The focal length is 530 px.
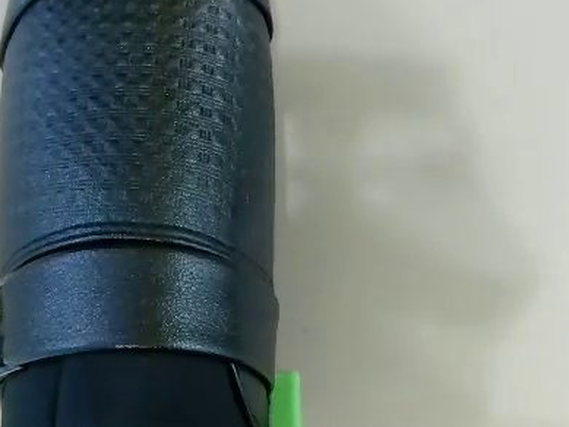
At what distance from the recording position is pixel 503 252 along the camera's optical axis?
0.628 ft

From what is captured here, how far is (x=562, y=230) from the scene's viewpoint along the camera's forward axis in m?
0.191

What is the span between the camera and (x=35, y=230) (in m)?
0.104

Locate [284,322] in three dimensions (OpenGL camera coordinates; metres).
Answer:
(0.000, -0.040, -0.193)

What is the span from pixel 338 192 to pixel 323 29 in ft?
0.184

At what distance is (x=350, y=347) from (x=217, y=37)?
12.5 cm

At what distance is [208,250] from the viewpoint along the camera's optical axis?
0.108 m

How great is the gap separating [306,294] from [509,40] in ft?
0.393

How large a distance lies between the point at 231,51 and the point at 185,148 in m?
0.030

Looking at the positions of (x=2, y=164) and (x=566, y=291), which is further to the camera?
(x=566, y=291)

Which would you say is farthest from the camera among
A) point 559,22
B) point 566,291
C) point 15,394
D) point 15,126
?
point 566,291

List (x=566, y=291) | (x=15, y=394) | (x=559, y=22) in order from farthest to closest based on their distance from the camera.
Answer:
(x=566, y=291) → (x=559, y=22) → (x=15, y=394)

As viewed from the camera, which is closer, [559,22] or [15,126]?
[15,126]

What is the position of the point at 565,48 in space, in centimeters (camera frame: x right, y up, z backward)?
(10.6, 6.4, -17.6)

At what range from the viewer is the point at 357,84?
0.579 ft

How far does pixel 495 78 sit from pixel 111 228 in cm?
14.3

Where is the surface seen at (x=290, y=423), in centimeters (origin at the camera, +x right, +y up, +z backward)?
(0.2, -5.0, -12.0)

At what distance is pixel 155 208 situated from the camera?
0.107 metres

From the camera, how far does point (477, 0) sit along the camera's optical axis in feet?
0.563

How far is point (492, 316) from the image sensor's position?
197mm

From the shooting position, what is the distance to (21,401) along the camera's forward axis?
9.2cm

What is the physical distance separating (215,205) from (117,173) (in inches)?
0.87

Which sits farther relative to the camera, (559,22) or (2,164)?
(559,22)
